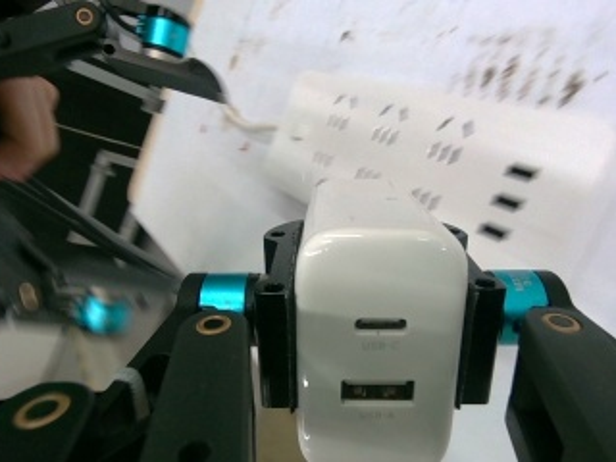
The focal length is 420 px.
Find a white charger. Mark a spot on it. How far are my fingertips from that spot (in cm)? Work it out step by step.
Where the fingertips would meet: pixel (349, 262), depth ≈ 11.2 cm
White charger: pixel (382, 351), depth ≈ 7.7 cm
Forward = object depth - fingertip depth = 7.7 - 11.2 = -3.5 cm
Right of the fingertips ≈ 0.3 cm
Down from the fingertips ≈ 1.4 cm
Straight-line distance = √(forward² + right² + down²) = √((-3.5)² + 0.3² + 1.4²) = 3.8 cm
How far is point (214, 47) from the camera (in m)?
0.481
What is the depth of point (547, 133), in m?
0.174
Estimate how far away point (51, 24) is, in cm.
13.5
